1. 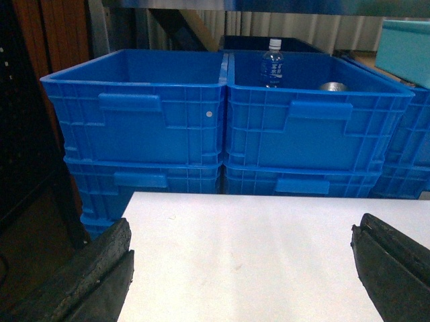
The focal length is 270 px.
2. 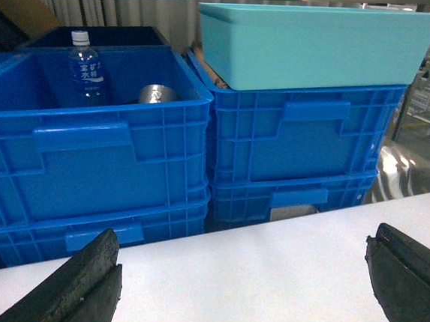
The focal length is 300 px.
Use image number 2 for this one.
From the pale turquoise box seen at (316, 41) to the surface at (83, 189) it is 36.7cm.
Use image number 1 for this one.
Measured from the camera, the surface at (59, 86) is 44.7cm away.
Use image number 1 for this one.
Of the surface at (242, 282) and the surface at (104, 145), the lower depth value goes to the surface at (242, 282).
